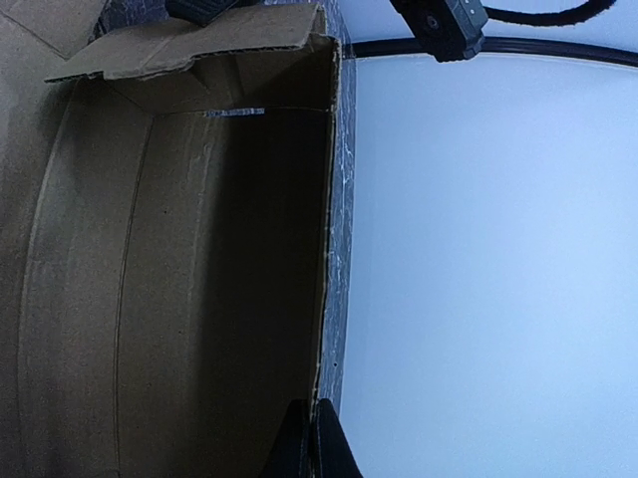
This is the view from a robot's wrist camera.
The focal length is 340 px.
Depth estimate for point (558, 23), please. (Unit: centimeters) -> 10.9 cm
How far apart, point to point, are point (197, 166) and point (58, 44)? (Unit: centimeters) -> 9.2 cm
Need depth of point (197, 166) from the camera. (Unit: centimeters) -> 16.4 cm
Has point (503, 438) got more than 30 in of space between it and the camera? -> nope
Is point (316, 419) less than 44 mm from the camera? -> nope
